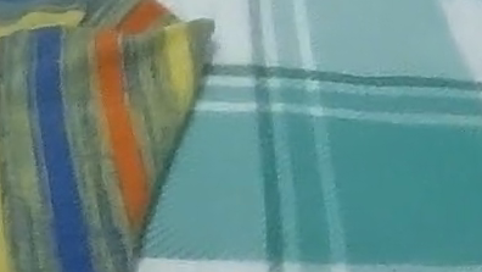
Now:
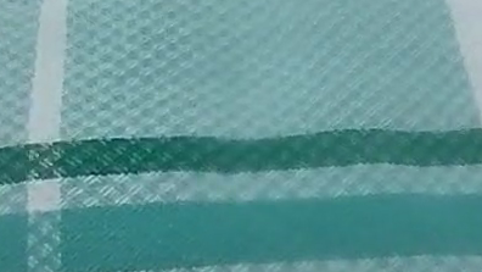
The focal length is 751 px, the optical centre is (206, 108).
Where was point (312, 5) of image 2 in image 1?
out of view
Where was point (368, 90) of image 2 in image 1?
out of view
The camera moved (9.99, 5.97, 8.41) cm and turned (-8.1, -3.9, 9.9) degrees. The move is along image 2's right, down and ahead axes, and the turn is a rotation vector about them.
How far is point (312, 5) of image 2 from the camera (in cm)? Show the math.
Match in image 1: out of view, so can't triangulate
Depth ≈ 13.6 cm
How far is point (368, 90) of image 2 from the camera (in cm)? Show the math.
Match in image 1: out of view, so can't triangulate
Depth ≈ 12.2 cm
